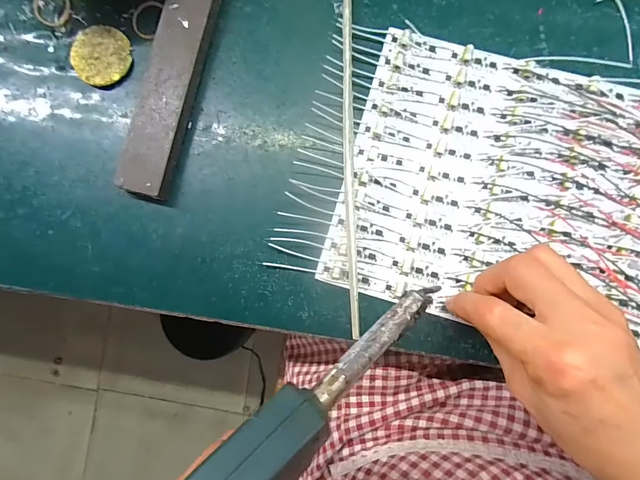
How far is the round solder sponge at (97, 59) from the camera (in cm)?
28.5
